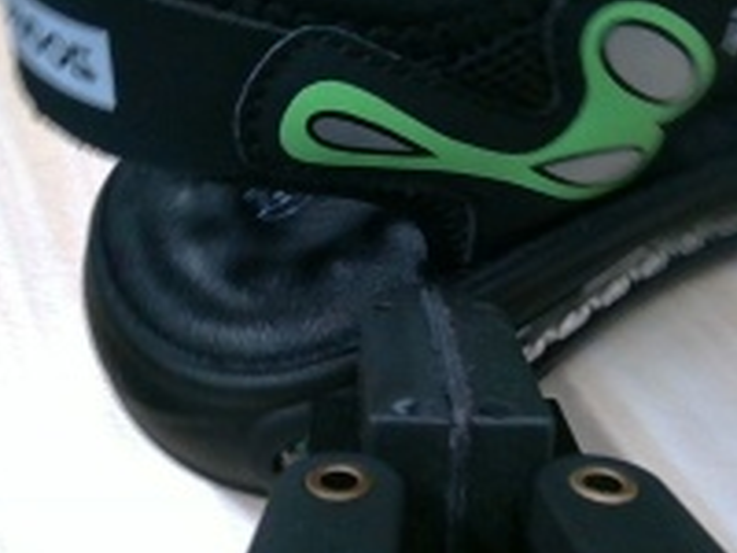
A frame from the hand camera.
[request] Please determine how far apart the point at [300, 219] and the green-marked heel strap at [488, 127] are. No need to be exact.
[reply] ~4 cm
[request] Which of the point at [311, 16] and the point at [300, 219] is at the front, depth-wise?
[reply] The point at [311, 16] is nearer.
[request] Please report the distance between the lens and the green-marked heel strap at [488, 127]. No need to be exact.
[reply] The depth is 10 cm.
